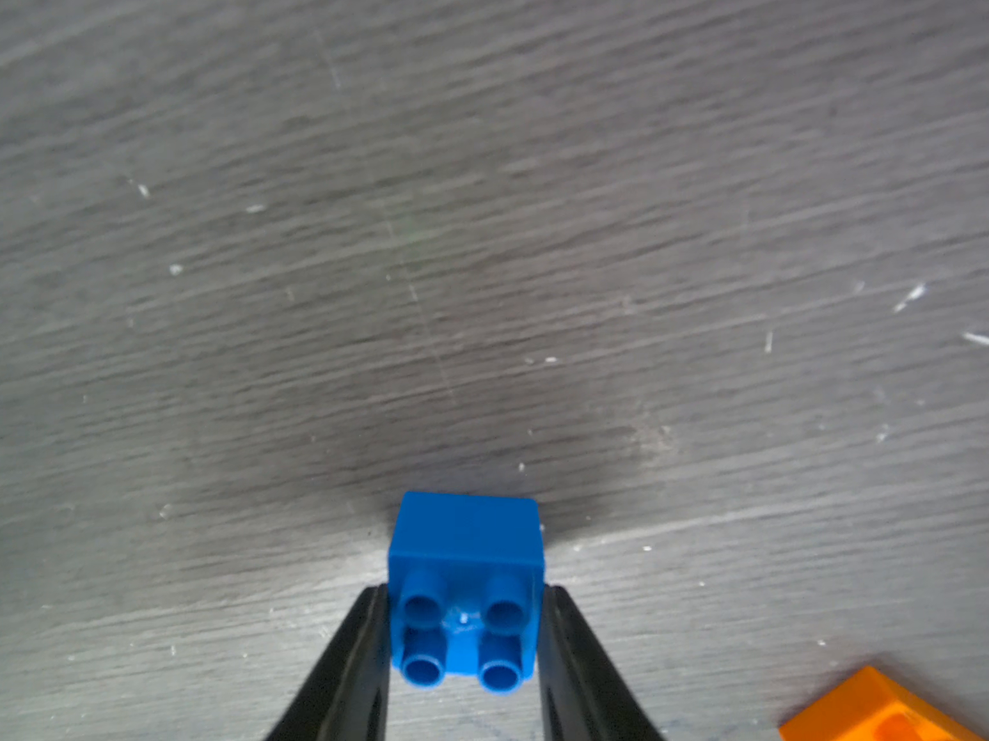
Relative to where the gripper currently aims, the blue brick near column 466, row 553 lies 0.1 inches to the left and 0.7 inches up.
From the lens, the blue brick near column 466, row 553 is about 3.4 inches away.
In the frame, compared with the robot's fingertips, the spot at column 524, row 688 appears lower.
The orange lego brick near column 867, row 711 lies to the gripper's right.
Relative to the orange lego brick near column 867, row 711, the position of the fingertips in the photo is higher.
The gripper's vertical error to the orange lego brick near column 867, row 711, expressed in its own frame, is 1.3 inches down.
